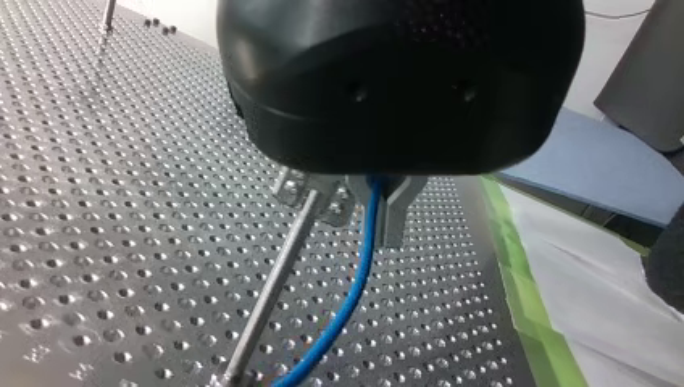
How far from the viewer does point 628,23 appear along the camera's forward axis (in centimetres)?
130.4

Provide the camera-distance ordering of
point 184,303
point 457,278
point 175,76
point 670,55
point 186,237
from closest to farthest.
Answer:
point 184,303 < point 186,237 < point 457,278 < point 175,76 < point 670,55

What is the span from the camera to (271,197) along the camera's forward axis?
0.424 metres

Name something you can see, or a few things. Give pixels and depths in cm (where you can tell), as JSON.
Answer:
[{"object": "thin upright post", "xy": [270, 286], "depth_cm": 20.9}, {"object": "blue cable", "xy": [355, 282]}]

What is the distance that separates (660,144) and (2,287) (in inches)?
52.96

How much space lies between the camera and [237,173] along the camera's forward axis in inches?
17.20

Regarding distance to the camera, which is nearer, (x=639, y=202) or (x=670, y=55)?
(x=639, y=202)

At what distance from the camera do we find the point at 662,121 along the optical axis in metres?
1.197

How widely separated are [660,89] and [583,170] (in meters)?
0.456

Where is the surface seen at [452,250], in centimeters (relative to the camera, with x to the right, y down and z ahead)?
(10.3, 4.1, 48.2)

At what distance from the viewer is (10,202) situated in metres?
0.285

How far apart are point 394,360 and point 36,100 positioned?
355mm

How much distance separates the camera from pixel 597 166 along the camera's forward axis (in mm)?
993

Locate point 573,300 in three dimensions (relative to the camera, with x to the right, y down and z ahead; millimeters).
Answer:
(233, 95, 507)

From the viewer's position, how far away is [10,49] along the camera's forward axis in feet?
1.544

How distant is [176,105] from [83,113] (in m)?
0.115

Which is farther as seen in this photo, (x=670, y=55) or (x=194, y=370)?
(x=670, y=55)

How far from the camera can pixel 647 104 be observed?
1.241m
